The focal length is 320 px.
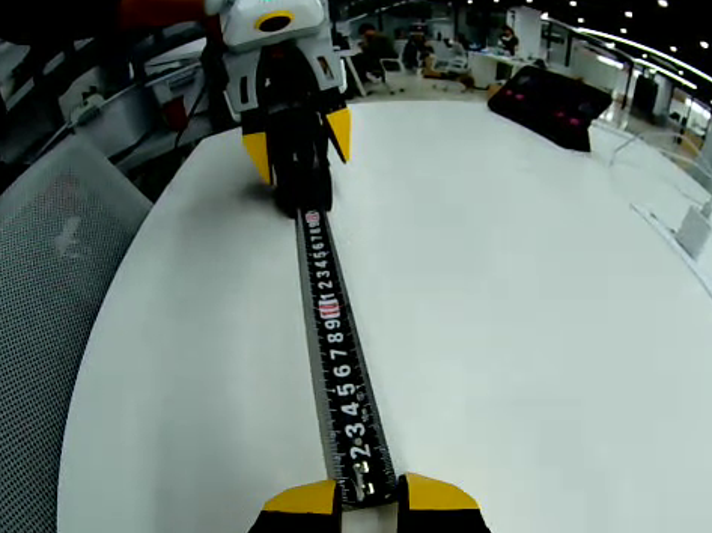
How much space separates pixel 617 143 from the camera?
1.575ft

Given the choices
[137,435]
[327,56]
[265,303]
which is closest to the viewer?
[137,435]

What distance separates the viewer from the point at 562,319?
0.169 metres

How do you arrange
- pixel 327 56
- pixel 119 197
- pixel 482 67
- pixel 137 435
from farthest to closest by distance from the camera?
pixel 482 67 → pixel 119 197 → pixel 327 56 → pixel 137 435

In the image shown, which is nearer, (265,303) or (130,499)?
(130,499)

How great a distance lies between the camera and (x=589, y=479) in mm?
97

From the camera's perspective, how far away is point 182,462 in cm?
12.2

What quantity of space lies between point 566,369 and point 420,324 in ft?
0.296

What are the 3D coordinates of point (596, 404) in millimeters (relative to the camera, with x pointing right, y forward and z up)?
(132, 125, -69)

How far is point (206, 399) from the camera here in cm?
14.9

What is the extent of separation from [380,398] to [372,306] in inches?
2.31

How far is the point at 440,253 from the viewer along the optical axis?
8.60 inches

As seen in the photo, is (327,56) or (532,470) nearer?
(532,470)

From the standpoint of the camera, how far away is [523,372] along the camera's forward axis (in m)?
0.146

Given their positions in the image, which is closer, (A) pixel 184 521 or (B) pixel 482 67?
(A) pixel 184 521

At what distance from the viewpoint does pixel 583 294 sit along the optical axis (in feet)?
0.599

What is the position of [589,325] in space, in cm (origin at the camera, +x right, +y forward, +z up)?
(15.0, 16.3, -3.2)

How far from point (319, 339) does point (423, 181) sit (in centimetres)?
19.8

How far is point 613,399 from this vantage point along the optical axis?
0.408ft

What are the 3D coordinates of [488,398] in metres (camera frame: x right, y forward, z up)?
(0.066, 0.138, -0.063)

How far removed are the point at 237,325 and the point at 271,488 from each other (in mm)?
102

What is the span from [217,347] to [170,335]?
4.3 cm

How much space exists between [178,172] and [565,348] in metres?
0.511
